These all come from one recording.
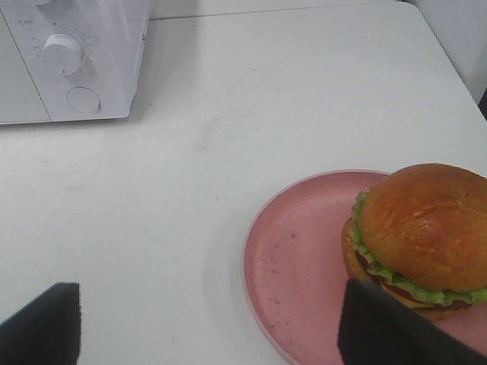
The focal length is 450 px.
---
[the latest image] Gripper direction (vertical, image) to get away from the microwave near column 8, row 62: down.
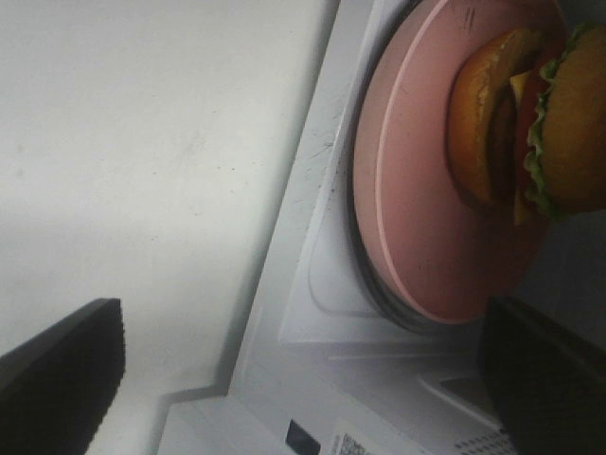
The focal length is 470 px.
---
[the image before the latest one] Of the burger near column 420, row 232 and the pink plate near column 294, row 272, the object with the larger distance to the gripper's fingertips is the pink plate.
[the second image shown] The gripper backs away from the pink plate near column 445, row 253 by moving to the left.
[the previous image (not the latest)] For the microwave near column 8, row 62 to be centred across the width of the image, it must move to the right.
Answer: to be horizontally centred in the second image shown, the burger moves left.
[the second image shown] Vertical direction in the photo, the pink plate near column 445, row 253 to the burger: up.
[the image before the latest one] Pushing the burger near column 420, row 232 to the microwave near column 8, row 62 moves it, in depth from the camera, farther
